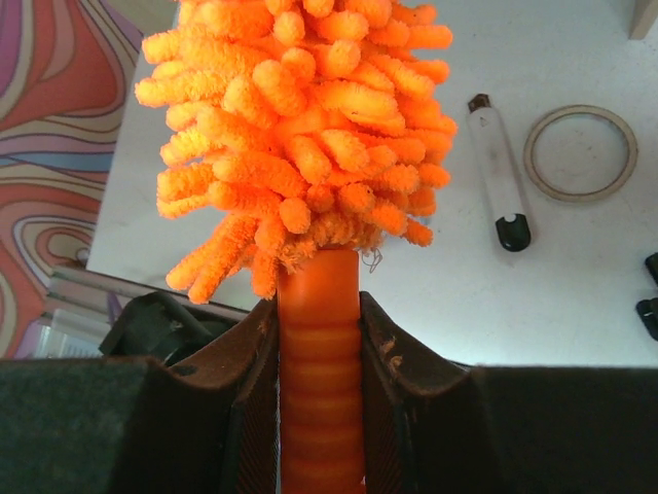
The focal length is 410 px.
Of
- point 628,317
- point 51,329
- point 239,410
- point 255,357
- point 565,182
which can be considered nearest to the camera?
point 239,410

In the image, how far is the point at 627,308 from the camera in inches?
13.71

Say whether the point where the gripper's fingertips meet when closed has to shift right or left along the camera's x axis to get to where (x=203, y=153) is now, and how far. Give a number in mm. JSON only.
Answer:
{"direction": "left", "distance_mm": 32}

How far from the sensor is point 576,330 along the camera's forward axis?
35.9cm

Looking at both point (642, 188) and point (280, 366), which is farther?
point (642, 188)

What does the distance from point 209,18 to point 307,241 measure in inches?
2.23

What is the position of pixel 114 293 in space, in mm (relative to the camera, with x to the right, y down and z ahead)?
(-289, 58, 549)

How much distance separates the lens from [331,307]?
11.1cm

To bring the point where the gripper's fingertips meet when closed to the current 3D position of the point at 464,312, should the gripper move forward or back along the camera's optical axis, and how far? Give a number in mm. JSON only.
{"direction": "forward", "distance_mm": 244}

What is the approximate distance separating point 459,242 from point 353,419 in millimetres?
324

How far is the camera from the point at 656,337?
0.33 m

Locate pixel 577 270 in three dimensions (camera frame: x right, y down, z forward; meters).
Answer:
(0.226, 0.017, 0.365)

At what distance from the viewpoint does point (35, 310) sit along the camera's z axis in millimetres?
579

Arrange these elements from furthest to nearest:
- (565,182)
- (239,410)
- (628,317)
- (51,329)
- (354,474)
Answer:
(51,329)
(565,182)
(628,317)
(354,474)
(239,410)

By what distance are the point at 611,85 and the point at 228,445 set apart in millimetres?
461

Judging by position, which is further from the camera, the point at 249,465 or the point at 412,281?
the point at 412,281

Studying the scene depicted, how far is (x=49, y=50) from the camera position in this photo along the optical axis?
1.792 feet

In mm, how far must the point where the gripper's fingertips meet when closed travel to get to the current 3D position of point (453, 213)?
296

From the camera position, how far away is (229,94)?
9.2 cm

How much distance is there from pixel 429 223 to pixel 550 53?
0.675 feet

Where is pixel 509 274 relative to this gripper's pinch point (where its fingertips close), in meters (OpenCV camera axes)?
(0.174, 0.004, 0.235)

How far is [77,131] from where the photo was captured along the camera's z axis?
59.7cm

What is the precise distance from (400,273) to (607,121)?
236 millimetres

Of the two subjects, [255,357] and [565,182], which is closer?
[255,357]

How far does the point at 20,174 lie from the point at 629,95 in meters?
0.71

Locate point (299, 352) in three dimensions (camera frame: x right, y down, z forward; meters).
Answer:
(-0.008, 0.027, 0.110)

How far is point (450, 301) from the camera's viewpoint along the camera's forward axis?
0.40 meters
